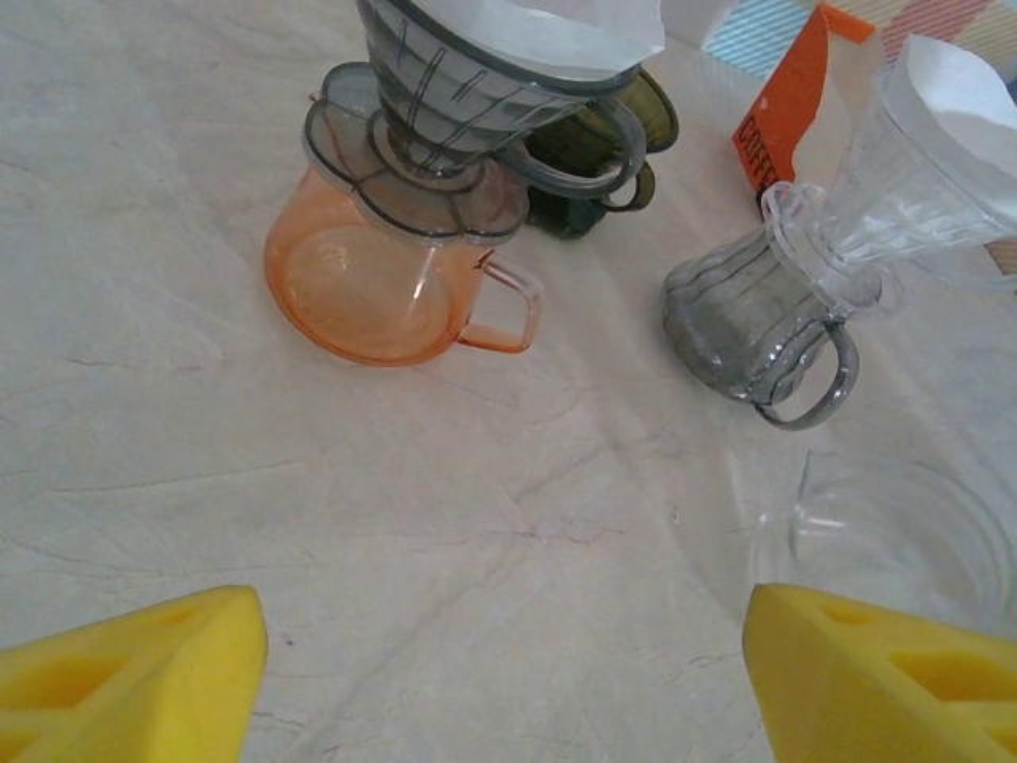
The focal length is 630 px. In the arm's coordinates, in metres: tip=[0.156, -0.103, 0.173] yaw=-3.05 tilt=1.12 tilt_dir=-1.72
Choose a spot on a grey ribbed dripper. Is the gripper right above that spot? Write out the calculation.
Grey ribbed dripper: pixel (461, 88)
Spot straight below the gripper: (296, 728)
Error right in the image ≈ -0.008 m (measured in the arm's xy plane; from this camera angle, the point appears right of the landing spot)
Error up in the image ≈ 0.152 m
Image right, in the arm's axes = (cos(yaw), sin(yaw)) = (cos(-3.05), sin(-3.05)) = (-0.996, -0.091)
Image up, in the arm's axes = (-sin(yaw), cos(yaw)) = (0.091, -0.996)
Move = error right × image right + error up × image up = -0.008 × (-0.996, -0.091) + 0.152 × (0.091, -0.996) = (0.022, -0.151) m
New position = tip + move = (0.156, -0.103) + (0.022, -0.151) = (0.178, -0.254) m
Distance to move = √(0.022² + (-0.151)²) = 0.153 m
Lined up (within 0.02 m)? 0.153 ≥ 0.02, so no
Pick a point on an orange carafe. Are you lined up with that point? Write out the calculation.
Orange carafe: pixel (374, 286)
Spot straight below the gripper: (296, 728)
Error right in the image ≈ 0.003 m
Error up in the image ≈ 0.197 m
Image right, in the arm's axes = (cos(yaw), sin(yaw)) = (cos(-3.05), sin(-3.05)) = (-0.996, -0.091)
Image up, in the arm's axes = (-sin(yaw), cos(yaw)) = (0.091, -0.996)
Move = error right × image right + error up × image up = 0.003 × (-0.996, -0.091) + 0.197 × (0.091, -0.996) = (0.015, -0.196) m
New position = tip + move = (0.156, -0.103) + (0.015, -0.196) = (0.171, -0.299) m
Distance to move = √(0.015² + (-0.196)²) = 0.197 m
Lined up (within 0.02 m)? 0.197 ≥ 0.02, so no
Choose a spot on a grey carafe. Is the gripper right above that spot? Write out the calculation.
Grey carafe: pixel (747, 318)
Spot straight below the gripper: (296, 728)
Error right in the image ≈ 0.203 m
Error up in the image ≈ 0.206 m
Image right, in the arm's axes = (cos(yaw), sin(yaw)) = (cos(-3.05), sin(-3.05)) = (-0.996, -0.091)
Image up, in the arm's axes = (-sin(yaw), cos(yaw)) = (0.091, -0.996)
Move = error right × image right + error up × image up = 0.203 × (-0.996, -0.091) + 0.206 × (0.091, -0.996) = (-0.183, -0.224) m
New position = tip + move = (0.156, -0.103) + (-0.183, -0.224) = (-0.027, -0.327) m
Distance to move = √((-0.183)² + (-0.224)²) = 0.289 m
Lined up (within 0.02 m)? 0.289 ≥ 0.02, so no
